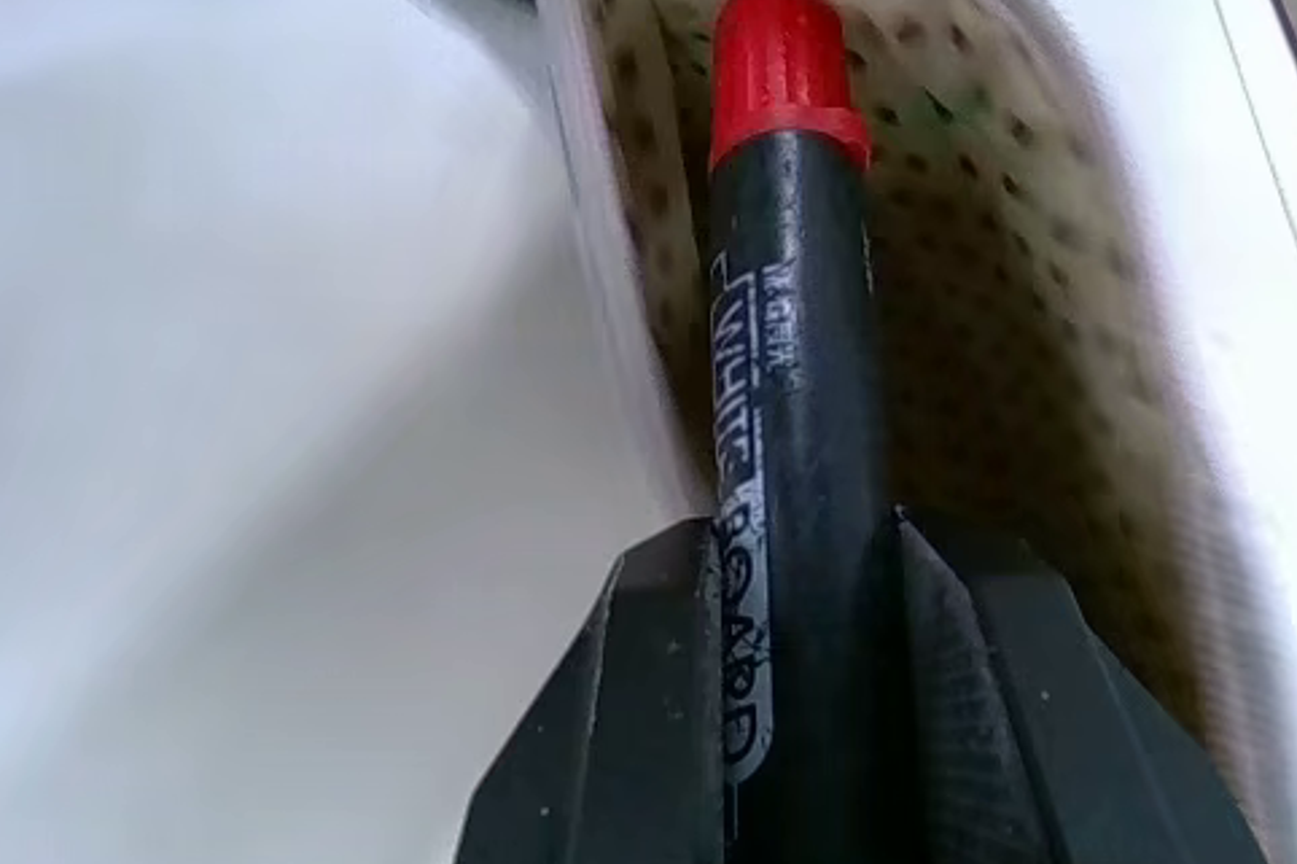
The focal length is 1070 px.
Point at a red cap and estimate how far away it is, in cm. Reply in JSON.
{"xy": [779, 36], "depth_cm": 11.4}
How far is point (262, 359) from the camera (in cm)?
21.9
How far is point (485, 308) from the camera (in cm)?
23.4
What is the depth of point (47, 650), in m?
0.196
